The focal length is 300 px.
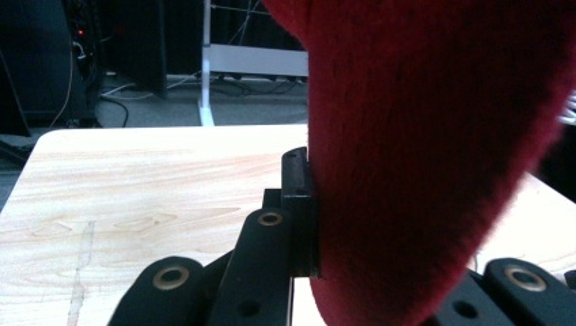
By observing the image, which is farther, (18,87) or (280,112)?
(280,112)

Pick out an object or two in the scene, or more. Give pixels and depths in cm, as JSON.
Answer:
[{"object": "fuzzy red cloth", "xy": [435, 156], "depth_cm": 4.4}]

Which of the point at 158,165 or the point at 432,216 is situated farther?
the point at 158,165

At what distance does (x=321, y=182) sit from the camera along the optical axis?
0.272 feet

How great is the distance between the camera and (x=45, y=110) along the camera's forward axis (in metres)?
1.24

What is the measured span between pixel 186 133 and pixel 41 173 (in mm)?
184

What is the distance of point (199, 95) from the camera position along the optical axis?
1.82m

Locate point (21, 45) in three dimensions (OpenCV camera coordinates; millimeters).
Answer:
(-991, -437, 1091)

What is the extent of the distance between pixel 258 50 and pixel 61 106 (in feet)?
3.13

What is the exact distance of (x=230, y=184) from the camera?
0.38m

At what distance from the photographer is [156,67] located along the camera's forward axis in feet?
4.67

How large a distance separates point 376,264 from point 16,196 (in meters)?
0.39

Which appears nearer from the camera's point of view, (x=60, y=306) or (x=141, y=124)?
(x=60, y=306)

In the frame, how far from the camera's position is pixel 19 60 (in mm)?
1113

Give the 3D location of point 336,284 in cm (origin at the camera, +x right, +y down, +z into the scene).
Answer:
(1.4, 3.4, 8.1)

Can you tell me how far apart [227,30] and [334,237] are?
5.954 ft

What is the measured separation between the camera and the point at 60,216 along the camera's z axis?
0.29 metres

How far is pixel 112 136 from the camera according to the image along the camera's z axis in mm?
415
